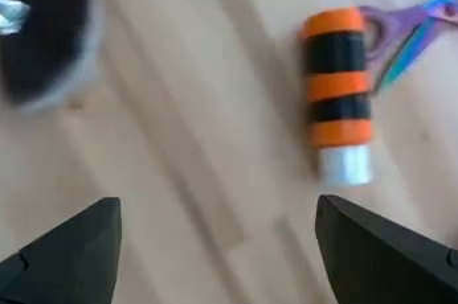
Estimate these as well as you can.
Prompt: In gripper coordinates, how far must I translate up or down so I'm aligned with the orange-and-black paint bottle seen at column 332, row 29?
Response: up: 0.032 meters

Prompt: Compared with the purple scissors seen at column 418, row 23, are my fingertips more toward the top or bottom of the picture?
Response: bottom

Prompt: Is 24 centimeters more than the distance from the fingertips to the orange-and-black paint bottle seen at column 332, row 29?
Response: yes

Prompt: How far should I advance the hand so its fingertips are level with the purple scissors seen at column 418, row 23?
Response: 0.210 meters

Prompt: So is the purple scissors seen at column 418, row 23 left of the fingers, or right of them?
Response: right

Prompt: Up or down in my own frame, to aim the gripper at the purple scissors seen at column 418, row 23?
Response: up

